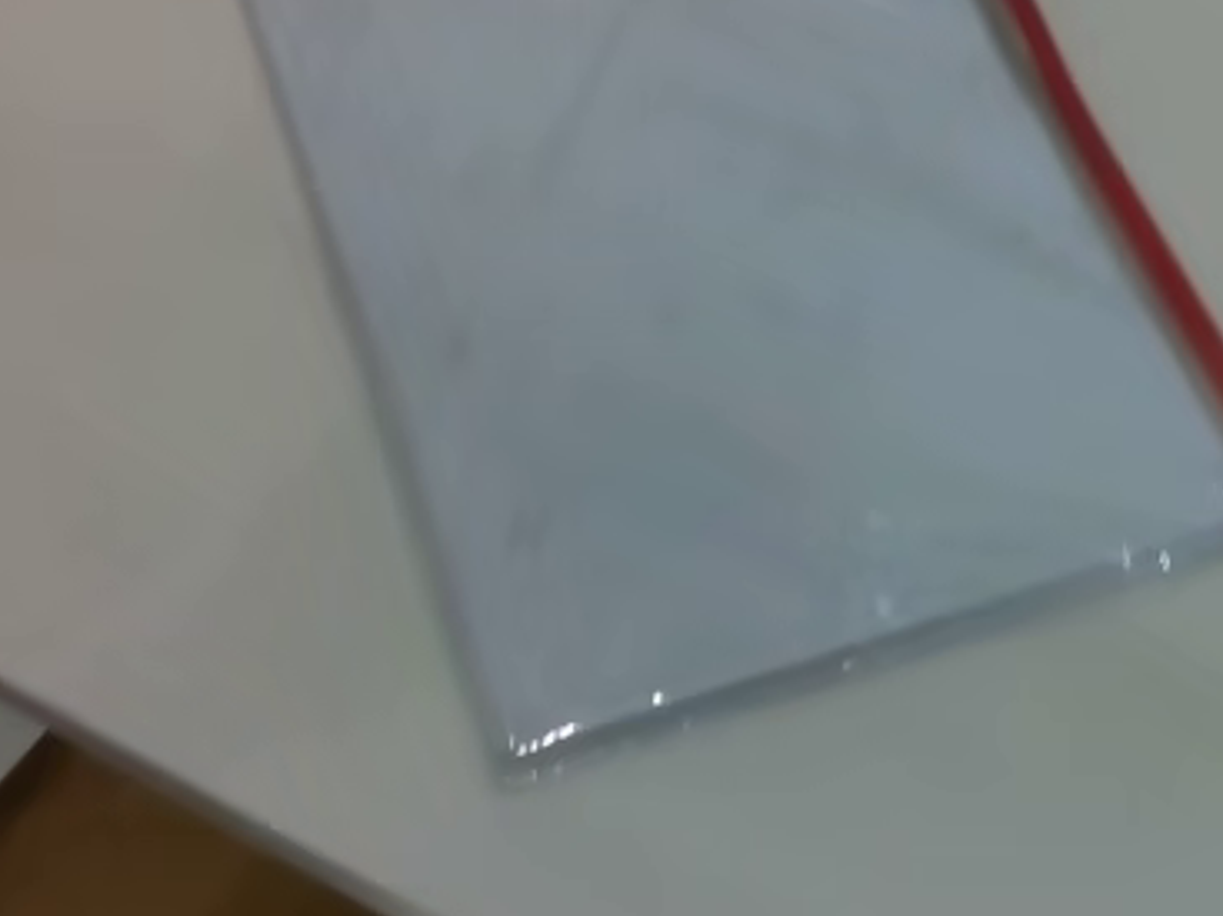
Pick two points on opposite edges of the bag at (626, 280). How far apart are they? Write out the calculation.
Actual size ≈ 23.3 cm
Edge pixels: (365, 366), (1097, 127)
Size in the image = √((1097 − 365)² + (366 − 127)²) = 770 px
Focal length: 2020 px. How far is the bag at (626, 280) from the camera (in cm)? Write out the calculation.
Depth = focal length × actual size / size in the image = 2020 × 23.3 / 770 = 61.1 cm
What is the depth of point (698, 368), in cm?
57.6
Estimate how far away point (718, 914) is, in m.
0.493
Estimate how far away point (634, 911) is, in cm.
49.2
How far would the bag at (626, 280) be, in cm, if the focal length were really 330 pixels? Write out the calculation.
Depth = focal length × actual size / size in the image = 330 × 23.3 / 770 = 10.0 cm
